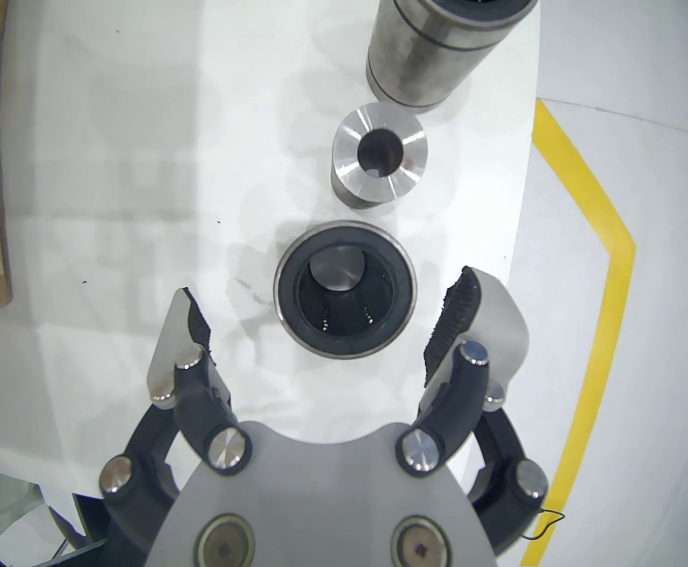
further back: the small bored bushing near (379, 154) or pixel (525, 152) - pixel (525, 152)
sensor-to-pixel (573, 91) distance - 64.3 centimetres
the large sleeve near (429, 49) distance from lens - 8.6 centimetres
